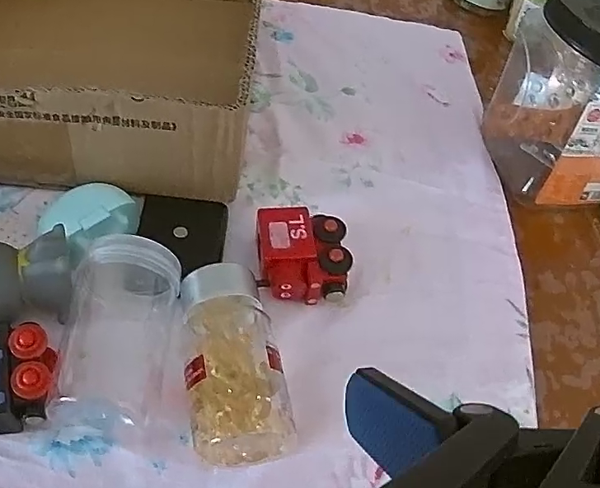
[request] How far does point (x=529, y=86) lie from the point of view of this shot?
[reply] 15.5 in
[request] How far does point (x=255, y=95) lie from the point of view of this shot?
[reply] 17.6 in
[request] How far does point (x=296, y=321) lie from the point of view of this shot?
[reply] 13.1 in
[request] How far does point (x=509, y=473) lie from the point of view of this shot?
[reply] 3.5 in
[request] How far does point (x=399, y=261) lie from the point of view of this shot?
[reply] 14.6 in
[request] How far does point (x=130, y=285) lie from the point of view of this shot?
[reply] 11.7 in
